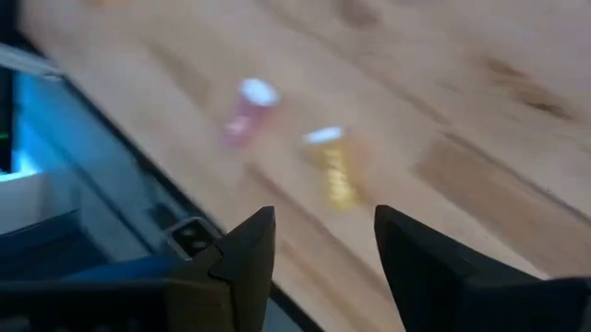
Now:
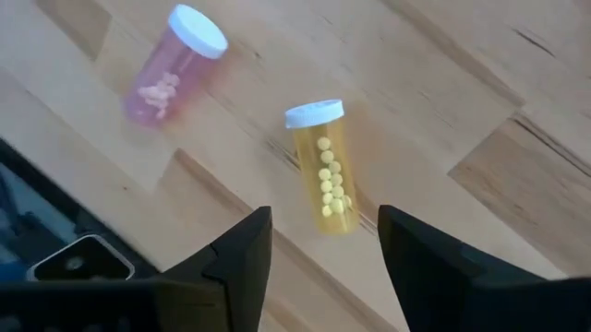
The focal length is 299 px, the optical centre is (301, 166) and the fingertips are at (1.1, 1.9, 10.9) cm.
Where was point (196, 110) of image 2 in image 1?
[259, 135]
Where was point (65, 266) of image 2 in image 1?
[182, 233]
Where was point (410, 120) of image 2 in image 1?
[382, 137]
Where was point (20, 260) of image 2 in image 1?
[159, 227]
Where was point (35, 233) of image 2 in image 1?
[166, 213]
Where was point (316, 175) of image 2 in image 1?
[326, 173]
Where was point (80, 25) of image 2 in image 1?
[193, 90]
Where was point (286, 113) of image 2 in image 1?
[309, 136]
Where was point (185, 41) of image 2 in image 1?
[250, 98]
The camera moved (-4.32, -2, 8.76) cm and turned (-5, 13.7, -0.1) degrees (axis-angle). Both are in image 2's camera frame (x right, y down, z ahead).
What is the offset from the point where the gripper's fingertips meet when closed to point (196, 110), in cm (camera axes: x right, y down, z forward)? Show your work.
Same point in image 1: (259, 135)
Lens distortion: small, but there's too little parallax to triangulate reliably
Depth ≈ 16.3 cm
Right of the camera = (x - centre x) × depth / focal length = (196 - 301) × 16.3 / 299 = -5.7 cm
Down from the camera = (y - centre y) × depth / focal length = (110 - 166) × 16.3 / 299 = -3.1 cm
From the fingertips = (right, down, depth) - fingertips = (-5.7, -3.1, 16.3) - (1.1, 1.9, 10.9) = (-6.8, -5.0, 5.4) cm
Would closing now pinch that exact spot? no
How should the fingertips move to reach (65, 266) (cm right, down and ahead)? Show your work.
Same point in image 1: (182, 233)
Lens distortion: small
Without the rotation = (182, 233) rotated by (5, -13.7, 0.1) degrees = (91, 213)
Shift in y = 213 - 266 = -53 px
Pixels from centre = 213 - 166 = 47 px
Depth = (focal length × move down - pixels from centre × move ahead) / shift = (299 × (-2) - 47 × 8.76) / (-53) = (-598 - 411.72) / (-53) = -1009.72 / (-53) = 19.1 cm
Right of the camera ≈ -15.3 cm
Down from the camera ≈ 6.5 cm
From the fingertips = (right, down, depth) - fingertips = (-15.3, 6.5, 19.1) - (1.1, 1.9, 10.9) = (-16.4, 4.6, 8.2) cm
Would closing now pinch that exact spot? no
